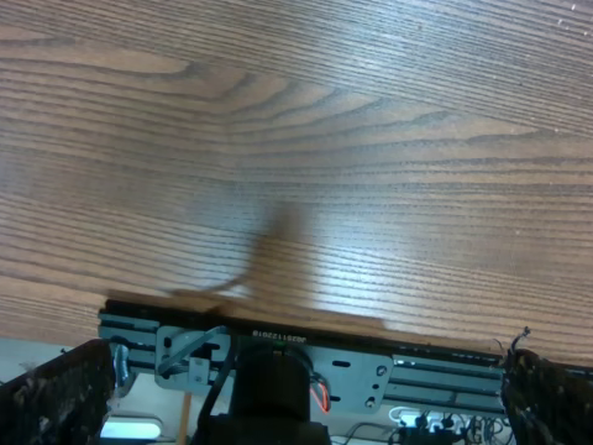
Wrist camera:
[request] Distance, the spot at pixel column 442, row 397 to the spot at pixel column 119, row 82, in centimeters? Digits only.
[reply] 37.8
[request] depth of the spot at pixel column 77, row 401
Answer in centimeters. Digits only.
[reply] 8.3
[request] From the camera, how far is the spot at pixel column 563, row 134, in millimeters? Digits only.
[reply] 285
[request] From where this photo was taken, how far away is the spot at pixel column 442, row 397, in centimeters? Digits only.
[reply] 36.8
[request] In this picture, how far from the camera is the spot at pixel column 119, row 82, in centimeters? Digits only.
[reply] 28.2
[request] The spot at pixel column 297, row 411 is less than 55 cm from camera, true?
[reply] yes
